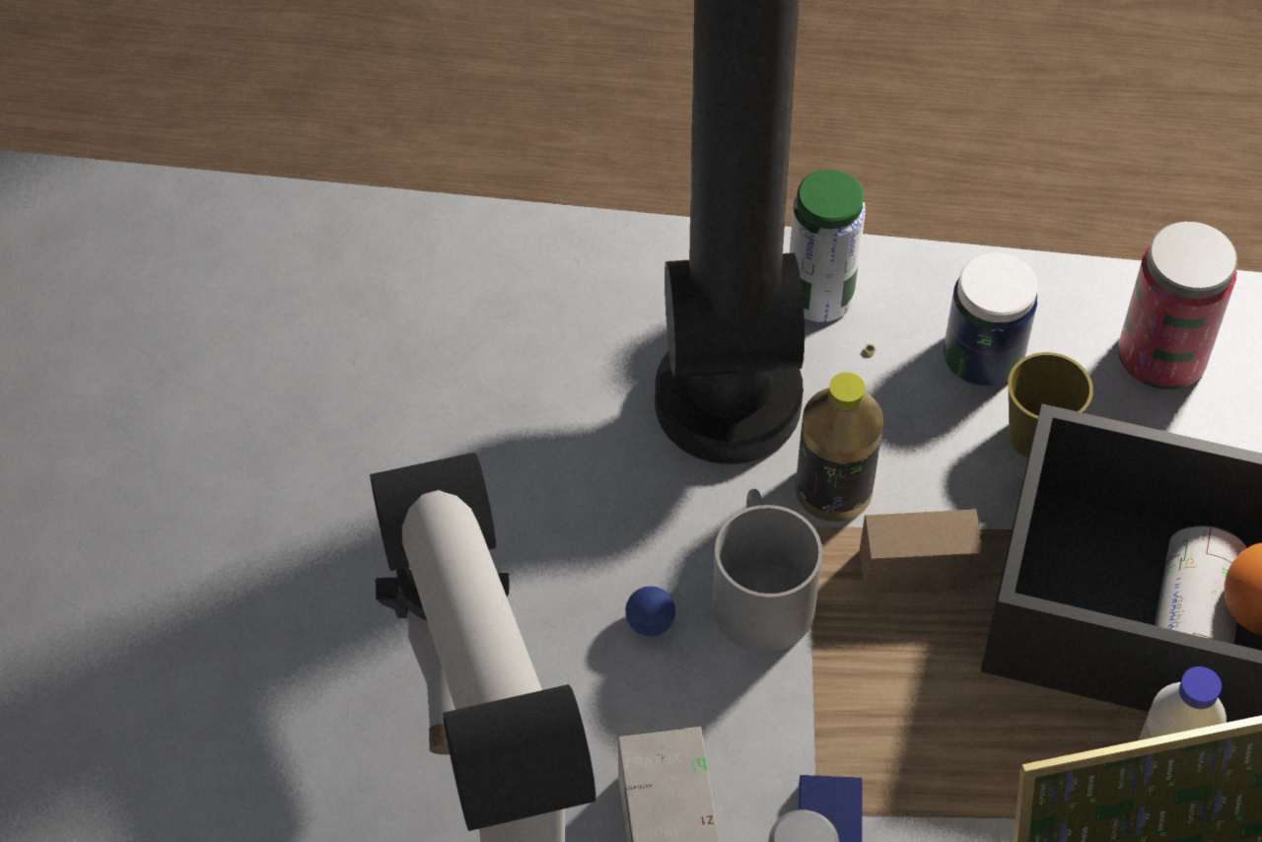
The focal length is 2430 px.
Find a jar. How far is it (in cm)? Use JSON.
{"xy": [990, 318], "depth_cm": 213.7}
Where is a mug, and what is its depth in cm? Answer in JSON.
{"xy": [765, 566], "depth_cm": 211.1}
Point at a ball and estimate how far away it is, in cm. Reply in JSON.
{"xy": [650, 610], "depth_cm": 204.5}
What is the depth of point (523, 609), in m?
2.091
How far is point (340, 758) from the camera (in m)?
2.012
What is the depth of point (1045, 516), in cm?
214.1
